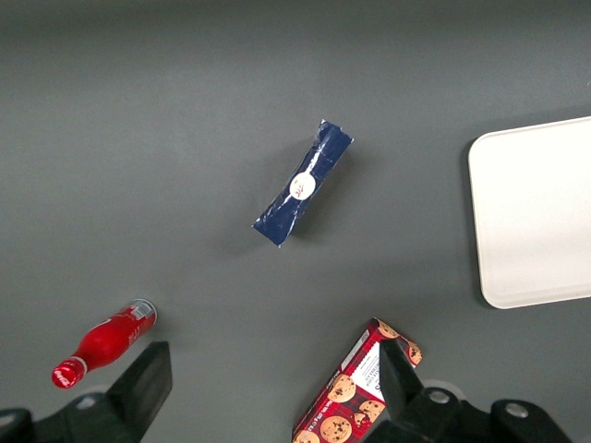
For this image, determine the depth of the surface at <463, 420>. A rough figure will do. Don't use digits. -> Ten centimetres
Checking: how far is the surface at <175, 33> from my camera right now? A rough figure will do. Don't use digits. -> Forty-five centimetres
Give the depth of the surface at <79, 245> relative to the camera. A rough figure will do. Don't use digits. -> Forty-nine centimetres
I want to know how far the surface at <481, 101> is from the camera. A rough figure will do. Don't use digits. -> Forty-six centimetres
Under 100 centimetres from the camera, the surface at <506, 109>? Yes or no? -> Yes
